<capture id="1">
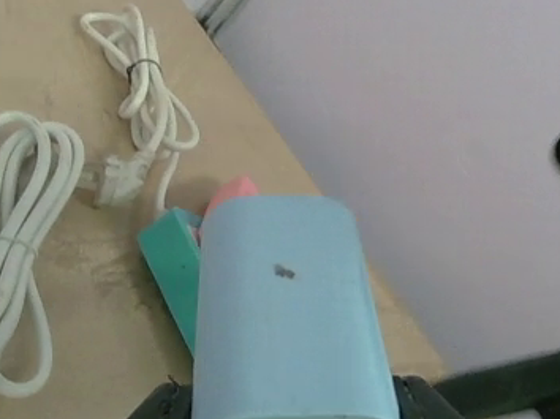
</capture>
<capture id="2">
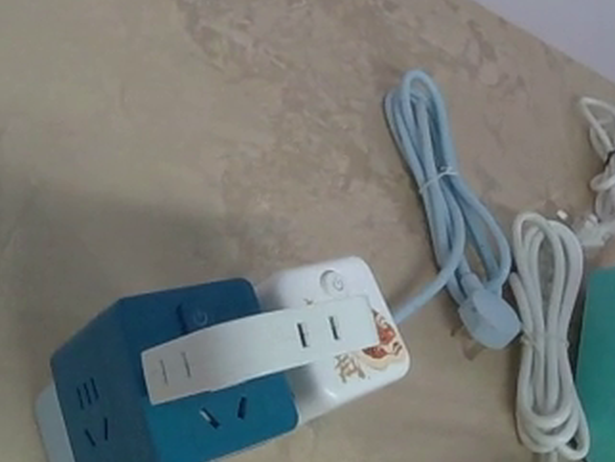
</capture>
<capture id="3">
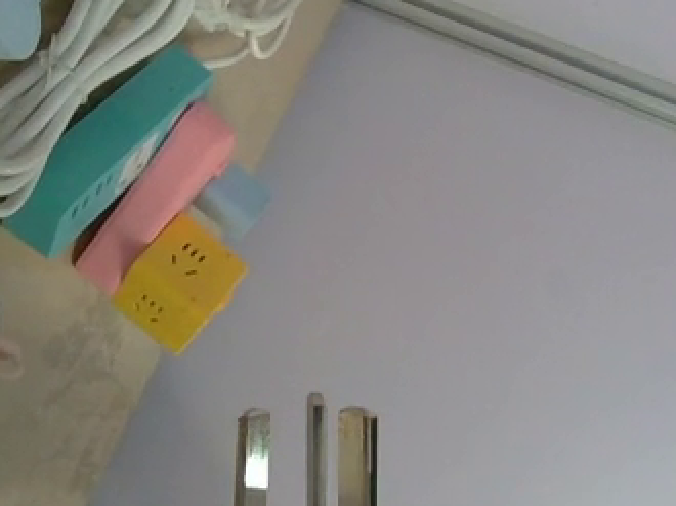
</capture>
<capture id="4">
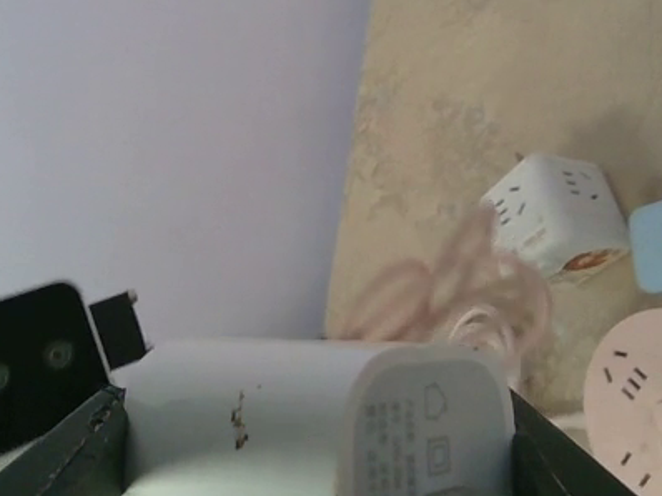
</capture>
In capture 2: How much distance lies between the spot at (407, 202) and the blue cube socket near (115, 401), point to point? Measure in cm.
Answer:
30.3 cm
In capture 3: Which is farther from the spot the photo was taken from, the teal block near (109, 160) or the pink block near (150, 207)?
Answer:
the pink block
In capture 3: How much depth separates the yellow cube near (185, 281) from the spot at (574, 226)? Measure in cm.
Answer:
32.9 cm
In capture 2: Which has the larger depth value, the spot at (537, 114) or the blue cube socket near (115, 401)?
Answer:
the spot at (537, 114)
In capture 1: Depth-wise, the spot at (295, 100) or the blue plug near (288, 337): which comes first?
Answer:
the blue plug near (288, 337)
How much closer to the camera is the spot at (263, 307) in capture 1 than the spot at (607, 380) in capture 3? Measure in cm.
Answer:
71.0 cm
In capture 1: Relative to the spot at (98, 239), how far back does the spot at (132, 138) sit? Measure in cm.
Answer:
9.3 cm
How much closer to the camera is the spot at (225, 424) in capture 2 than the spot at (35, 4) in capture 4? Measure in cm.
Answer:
33.7 cm
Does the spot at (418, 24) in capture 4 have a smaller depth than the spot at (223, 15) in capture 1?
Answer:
yep
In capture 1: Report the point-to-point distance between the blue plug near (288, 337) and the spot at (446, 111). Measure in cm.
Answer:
61.9 cm
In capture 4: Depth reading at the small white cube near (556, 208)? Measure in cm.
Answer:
35.2 cm
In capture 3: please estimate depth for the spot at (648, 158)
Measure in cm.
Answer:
84.6 cm
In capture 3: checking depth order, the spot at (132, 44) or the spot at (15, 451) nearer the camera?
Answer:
the spot at (132, 44)
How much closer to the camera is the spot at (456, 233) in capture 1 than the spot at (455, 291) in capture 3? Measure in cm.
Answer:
16.4 cm
